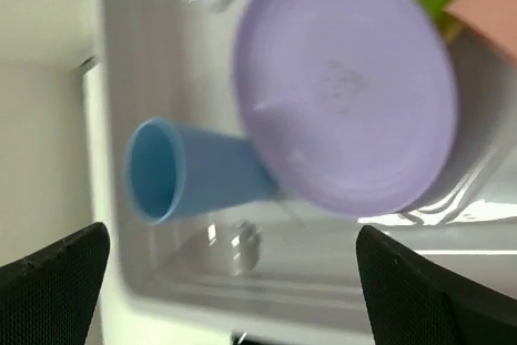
**Question:** How far past the fingertips, in the pointing direction, is the blue cup (cm)? Tell me briefly.
**Answer:** 13.9 cm ahead.

**Question:** Which way should I jog the tool to line it up with the blue cup, left or right? Tell me briefly.
**Answer:** Hmm, left.

